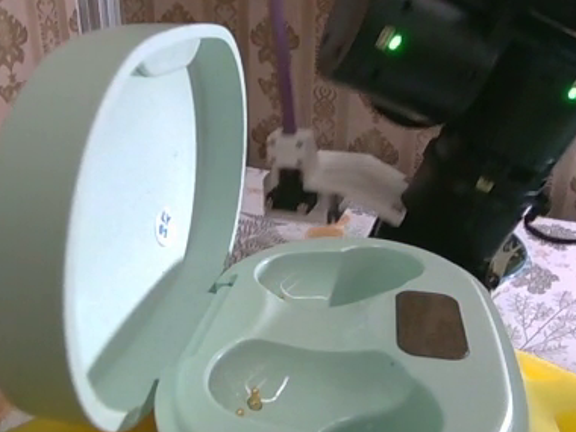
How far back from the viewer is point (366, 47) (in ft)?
0.729

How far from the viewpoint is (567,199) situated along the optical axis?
693 mm

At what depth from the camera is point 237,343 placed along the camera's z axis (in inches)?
2.65

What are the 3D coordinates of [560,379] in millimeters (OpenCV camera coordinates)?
(34, 20, 73)

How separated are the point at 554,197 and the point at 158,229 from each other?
70.5 cm

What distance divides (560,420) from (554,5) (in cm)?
20.4

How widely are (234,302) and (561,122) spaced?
21.4 centimetres

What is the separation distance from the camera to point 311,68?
0.749 m

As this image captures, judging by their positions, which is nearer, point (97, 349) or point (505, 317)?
point (97, 349)

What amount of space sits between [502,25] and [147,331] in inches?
8.19

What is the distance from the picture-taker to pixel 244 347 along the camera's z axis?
2.64 inches

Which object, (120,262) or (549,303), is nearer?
(120,262)

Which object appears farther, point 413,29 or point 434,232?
point 434,232

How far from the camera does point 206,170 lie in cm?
9.6

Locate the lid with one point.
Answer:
(105, 228)

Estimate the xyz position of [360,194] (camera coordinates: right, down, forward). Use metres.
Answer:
(0.037, -0.011, 0.302)

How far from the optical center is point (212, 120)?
0.299 ft

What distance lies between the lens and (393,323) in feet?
0.235
